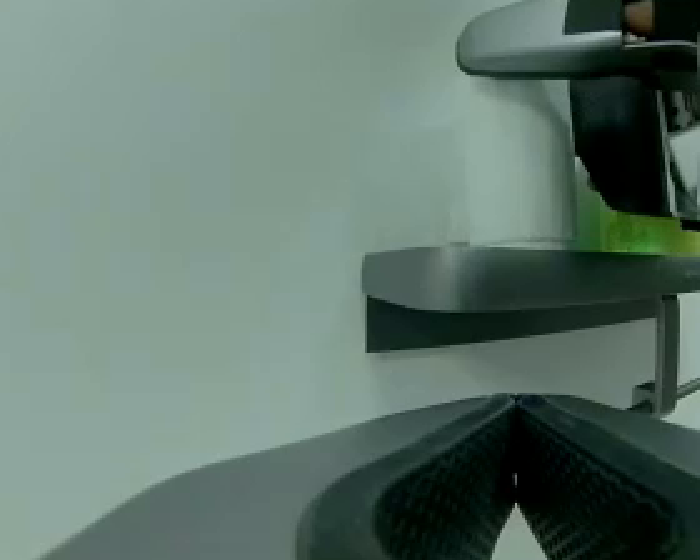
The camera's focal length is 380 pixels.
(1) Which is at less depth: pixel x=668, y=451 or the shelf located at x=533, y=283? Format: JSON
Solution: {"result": "pixel x=668, y=451"}
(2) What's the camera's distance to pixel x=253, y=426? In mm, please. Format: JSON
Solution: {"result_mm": 198}
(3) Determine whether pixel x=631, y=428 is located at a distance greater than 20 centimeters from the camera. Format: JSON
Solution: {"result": false}
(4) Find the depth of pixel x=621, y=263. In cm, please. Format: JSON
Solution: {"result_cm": 12.1}
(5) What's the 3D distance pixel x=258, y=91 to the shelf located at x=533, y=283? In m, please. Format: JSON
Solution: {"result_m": 0.165}
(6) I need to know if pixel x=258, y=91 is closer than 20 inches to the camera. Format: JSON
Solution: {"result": true}
